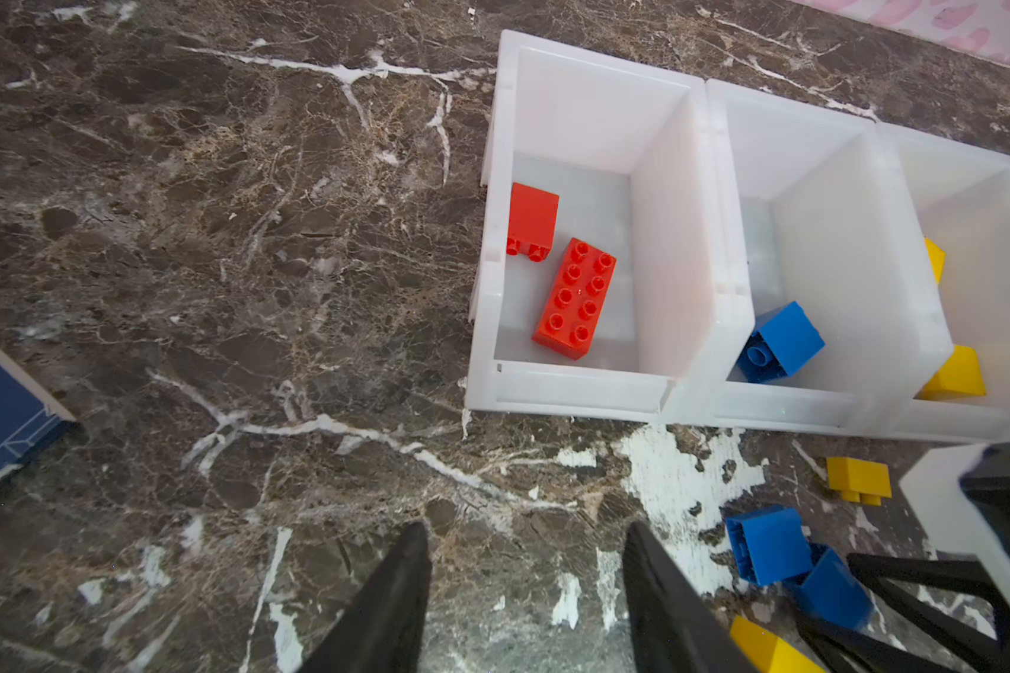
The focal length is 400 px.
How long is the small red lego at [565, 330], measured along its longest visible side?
roughly 0.067 meters

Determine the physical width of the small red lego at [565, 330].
roughly 0.031 meters

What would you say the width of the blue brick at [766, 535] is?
roughly 0.042 meters

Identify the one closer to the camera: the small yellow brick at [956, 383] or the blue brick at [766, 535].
the blue brick

